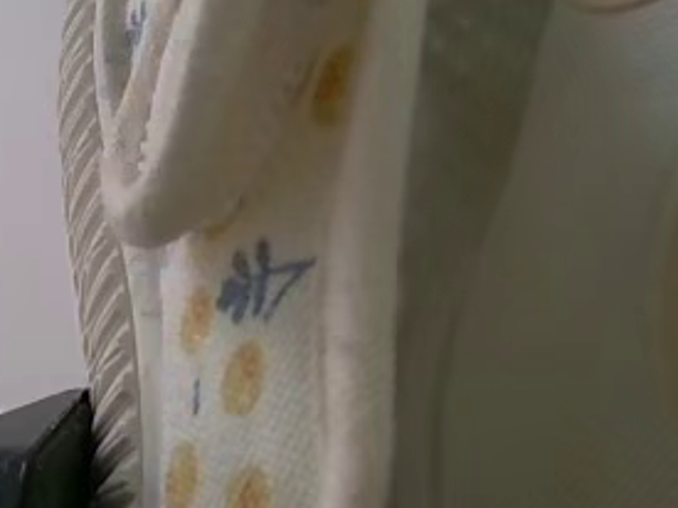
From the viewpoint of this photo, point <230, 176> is 3 in away.
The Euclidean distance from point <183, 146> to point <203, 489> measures 1 in.
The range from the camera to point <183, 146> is 3 in.
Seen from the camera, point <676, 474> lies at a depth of 3 in.
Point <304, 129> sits 3 in from the camera.
